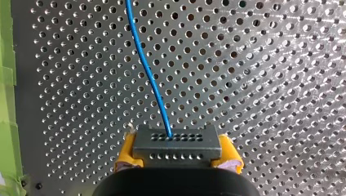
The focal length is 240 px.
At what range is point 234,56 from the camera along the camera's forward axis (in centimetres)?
31.2

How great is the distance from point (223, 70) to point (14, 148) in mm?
346

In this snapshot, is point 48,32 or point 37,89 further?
point 37,89

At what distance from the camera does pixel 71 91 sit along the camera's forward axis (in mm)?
350

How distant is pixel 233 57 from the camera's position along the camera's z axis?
0.31 metres

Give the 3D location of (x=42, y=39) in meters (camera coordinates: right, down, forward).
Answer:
(-0.178, -0.088, 0.333)

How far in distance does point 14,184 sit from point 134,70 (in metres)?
0.30

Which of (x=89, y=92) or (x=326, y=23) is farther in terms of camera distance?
(x=89, y=92)

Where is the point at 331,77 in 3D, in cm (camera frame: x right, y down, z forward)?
(19.2, -3.4, 30.0)

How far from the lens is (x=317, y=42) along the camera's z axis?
11.45 inches

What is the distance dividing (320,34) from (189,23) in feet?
0.51

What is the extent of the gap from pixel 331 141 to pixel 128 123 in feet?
0.90

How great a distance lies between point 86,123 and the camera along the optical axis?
0.36 metres

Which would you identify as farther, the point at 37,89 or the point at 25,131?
the point at 25,131

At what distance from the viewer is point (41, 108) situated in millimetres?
365

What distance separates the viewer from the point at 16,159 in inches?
15.73

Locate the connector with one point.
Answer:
(177, 143)

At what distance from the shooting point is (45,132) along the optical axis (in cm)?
37.9
